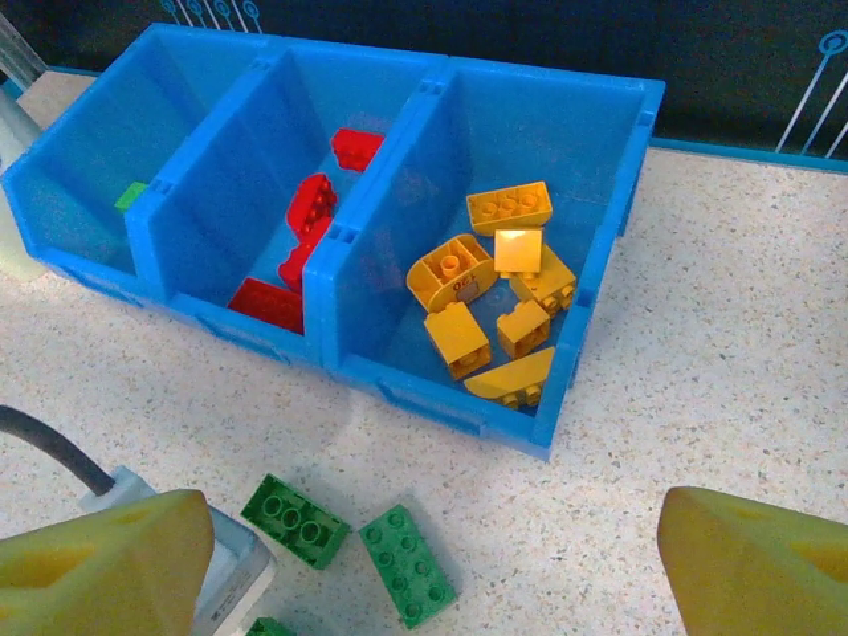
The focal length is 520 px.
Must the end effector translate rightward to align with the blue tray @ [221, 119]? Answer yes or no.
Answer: no
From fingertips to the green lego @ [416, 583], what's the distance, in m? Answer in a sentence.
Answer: Distance from the claw tips to the green lego @ [416, 583] is estimated at 0.24 metres.
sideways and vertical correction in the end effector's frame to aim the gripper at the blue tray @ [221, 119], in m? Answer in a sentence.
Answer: In the gripper frame, pointing the fingers straight at the blue tray @ [221, 119] calls for a shift of 0.16 metres left and 0.04 metres up.
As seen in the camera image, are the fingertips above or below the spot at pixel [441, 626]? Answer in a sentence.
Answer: The fingertips appear above the spot at pixel [441, 626] in the camera image.
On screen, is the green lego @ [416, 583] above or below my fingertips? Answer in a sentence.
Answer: The green lego @ [416, 583] appears below the fingertips in the image.
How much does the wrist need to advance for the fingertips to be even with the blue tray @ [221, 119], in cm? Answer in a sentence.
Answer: The forward offset of the blue tray @ [221, 119] from the gripper's fingertips along the gripper's axis is 35 centimetres.
